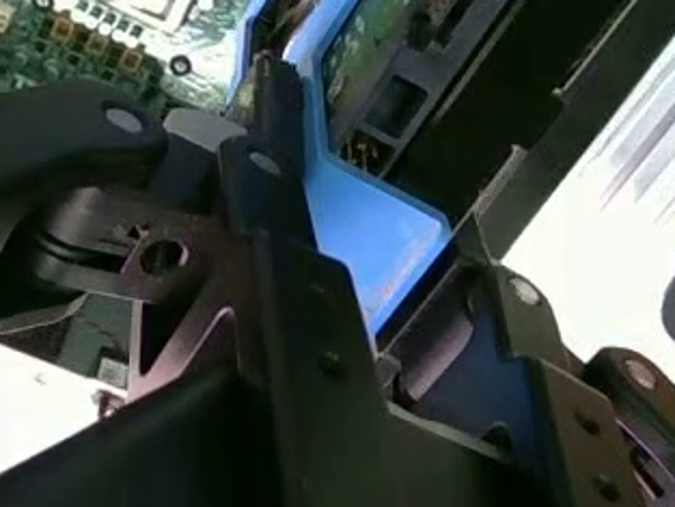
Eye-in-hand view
Tell me how far into the scene the blue rail at 359,238 sits, measured from the camera. In inches, please. Leave out the unit.
Answer: 5.3
distance from point 341,9 to the blue rail at 359,238? In inches, please. Leave out the unit.
Answer: 1.8
What's the distance from my viewpoint to point 50,311? In inches, please. Leave out the unit.
Answer: 4.0
